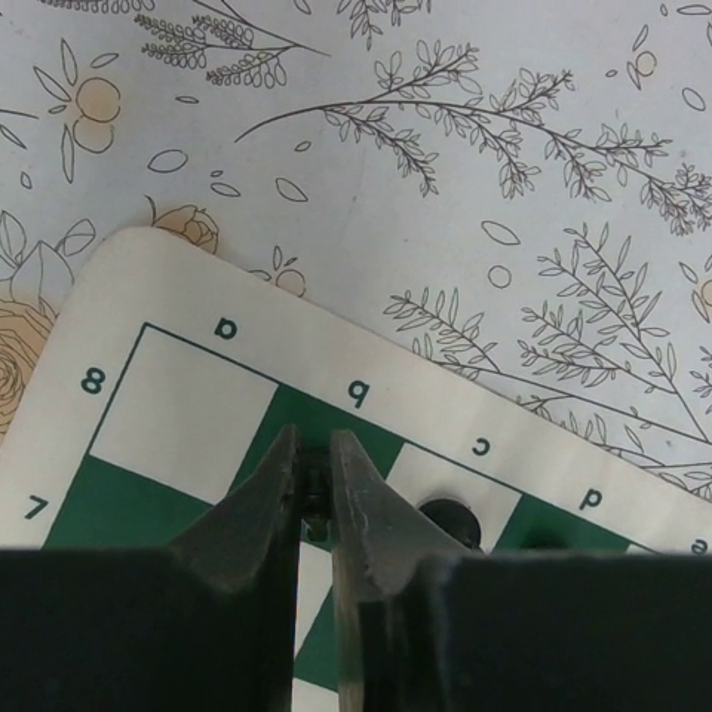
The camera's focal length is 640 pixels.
How far ahead, along the approach direction, is the board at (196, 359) from the gripper fingers?
23 mm.

left or right for the board
Left.

